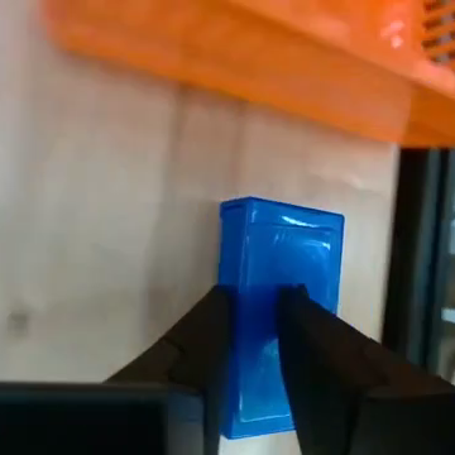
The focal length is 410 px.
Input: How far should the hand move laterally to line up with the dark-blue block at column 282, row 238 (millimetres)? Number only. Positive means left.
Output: -8
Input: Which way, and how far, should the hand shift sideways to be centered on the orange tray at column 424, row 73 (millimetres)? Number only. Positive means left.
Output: -33
